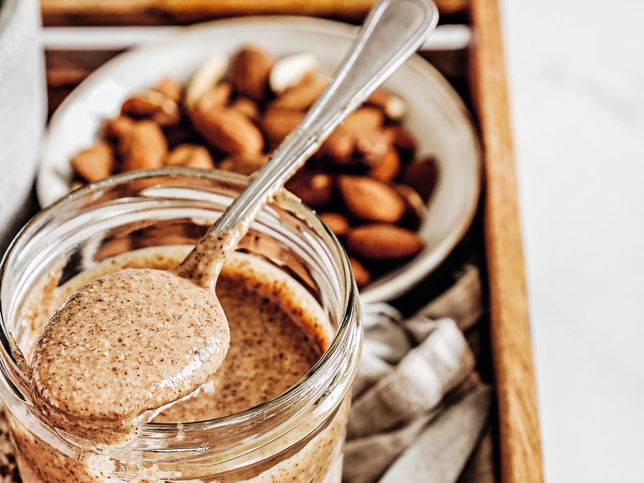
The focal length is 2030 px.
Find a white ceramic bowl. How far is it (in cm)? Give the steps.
Location: (285, 39)
Endpoints: (90, 78), (477, 162)
Size in the image = √((477 - 90)² + (162 - 78)²) = 396 px
Physical size ≈ 12.1 cm
Distance = focal length × physical size / size in the image = 2030 × 12.1 / 396 = 62.0 cm
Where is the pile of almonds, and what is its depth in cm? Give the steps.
Location: (256, 124)
Endpoints: (126, 100), (429, 193)
Size in the image = √((429 - 126)² + (193 - 100)²) = 317 px
Physical size ≈ 9.5 cm
Distance = focal length × physical size / size in the image = 2030 × 9.5 / 317 = 60.8 cm
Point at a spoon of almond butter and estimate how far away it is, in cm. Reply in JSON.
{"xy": [182, 306], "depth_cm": 46.2}
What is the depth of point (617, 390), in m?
0.60
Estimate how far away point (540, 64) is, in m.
0.72
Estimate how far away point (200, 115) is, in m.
0.62
